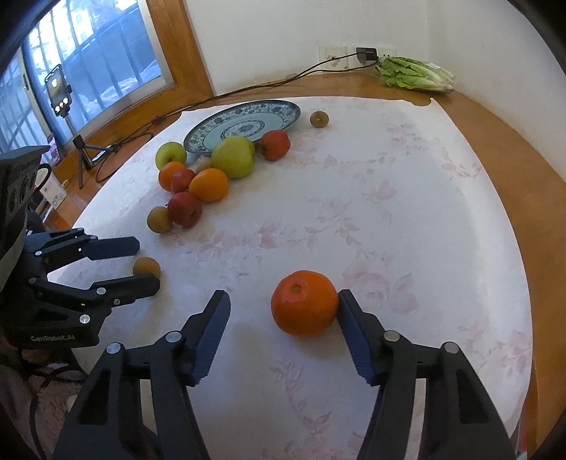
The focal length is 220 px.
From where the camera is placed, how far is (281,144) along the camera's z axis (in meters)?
0.214

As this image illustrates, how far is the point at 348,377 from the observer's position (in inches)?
3.84

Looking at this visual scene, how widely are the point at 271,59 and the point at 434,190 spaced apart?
23.15 inches

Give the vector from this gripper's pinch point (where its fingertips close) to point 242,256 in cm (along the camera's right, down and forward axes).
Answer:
(-3.1, -2.3, 3.1)

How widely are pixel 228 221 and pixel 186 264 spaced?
0.169ft

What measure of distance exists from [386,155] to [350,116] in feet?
0.378

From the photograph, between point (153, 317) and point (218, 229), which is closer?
point (153, 317)

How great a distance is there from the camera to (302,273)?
0.112m

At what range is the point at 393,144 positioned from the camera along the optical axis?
213 mm

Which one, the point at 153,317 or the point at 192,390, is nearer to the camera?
the point at 192,390

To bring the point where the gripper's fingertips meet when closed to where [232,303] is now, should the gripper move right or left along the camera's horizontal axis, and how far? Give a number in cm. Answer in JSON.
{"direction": "left", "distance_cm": 3.5}

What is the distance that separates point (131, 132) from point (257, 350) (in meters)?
0.755

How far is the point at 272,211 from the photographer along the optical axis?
18.3 centimetres

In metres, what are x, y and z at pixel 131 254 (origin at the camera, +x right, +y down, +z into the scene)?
(-0.148, 0.016, 0.174)

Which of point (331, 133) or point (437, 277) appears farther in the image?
point (331, 133)

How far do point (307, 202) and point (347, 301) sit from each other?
103 millimetres

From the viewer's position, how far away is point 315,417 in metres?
0.086

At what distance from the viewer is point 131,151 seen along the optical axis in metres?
0.407

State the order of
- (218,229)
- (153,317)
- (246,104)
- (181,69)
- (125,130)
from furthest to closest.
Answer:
(125,130)
(181,69)
(246,104)
(218,229)
(153,317)

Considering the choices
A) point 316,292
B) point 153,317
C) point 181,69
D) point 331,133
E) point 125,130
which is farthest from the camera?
point 125,130

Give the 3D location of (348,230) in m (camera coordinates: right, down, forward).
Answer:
(0.048, -0.005, 0.157)

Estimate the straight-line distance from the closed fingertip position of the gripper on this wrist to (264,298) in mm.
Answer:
16

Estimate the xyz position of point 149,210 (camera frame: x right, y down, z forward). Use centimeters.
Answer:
(-15.7, -3.3, 22.1)

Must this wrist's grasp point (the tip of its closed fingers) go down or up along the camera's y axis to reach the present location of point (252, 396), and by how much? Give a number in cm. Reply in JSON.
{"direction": "down", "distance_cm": 5.3}

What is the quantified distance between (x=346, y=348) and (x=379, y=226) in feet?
0.298

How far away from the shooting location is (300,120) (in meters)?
0.286

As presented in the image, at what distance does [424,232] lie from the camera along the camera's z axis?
0.465 feet
